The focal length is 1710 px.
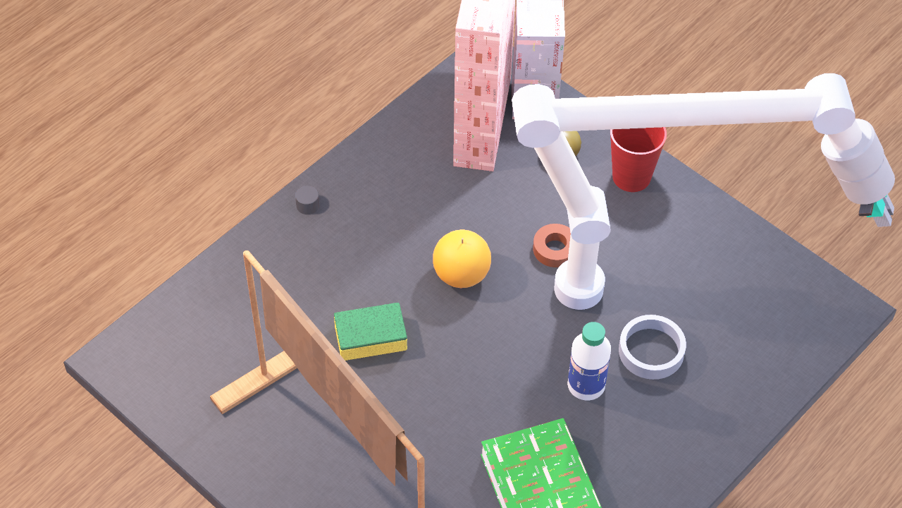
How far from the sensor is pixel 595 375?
2305 mm

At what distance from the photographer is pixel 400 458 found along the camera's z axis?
205.8 centimetres

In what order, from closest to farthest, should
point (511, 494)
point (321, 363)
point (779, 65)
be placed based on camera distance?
1. point (321, 363)
2. point (511, 494)
3. point (779, 65)

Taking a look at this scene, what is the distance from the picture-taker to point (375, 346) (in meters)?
2.374

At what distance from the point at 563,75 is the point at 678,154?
1.012 feet

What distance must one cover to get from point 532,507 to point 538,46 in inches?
27.49

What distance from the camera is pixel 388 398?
2.355 metres

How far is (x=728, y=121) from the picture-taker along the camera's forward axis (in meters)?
2.180

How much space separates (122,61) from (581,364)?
5.426ft

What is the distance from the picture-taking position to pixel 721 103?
2168 mm

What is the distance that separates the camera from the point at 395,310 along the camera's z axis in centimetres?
239.8

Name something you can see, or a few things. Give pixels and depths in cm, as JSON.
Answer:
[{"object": "cylinder", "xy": [307, 200], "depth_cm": 252.0}]

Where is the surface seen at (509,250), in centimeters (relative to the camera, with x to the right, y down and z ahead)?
(8.6, -0.5, 250.3)

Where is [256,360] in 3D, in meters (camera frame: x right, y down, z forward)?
(-0.272, 0.149, 2.389)

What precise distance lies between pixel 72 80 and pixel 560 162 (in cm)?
167.2

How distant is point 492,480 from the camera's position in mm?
2275

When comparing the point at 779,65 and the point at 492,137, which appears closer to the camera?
the point at 492,137

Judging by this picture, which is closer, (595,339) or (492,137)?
(595,339)
